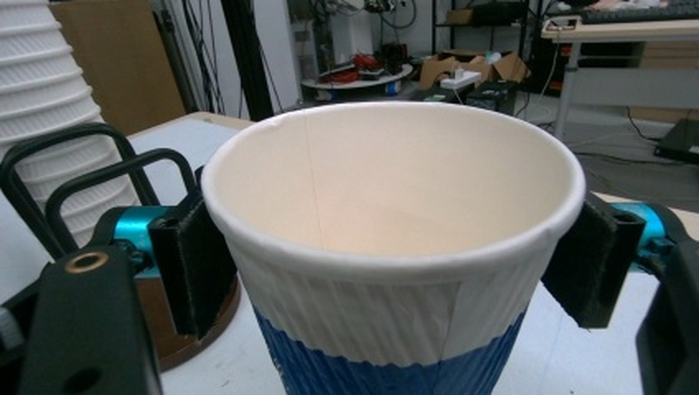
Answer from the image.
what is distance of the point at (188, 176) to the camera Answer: 20.8 cm
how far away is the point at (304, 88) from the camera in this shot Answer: 286.8 cm
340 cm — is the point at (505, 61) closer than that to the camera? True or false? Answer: true
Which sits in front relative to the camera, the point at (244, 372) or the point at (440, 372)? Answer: the point at (440, 372)
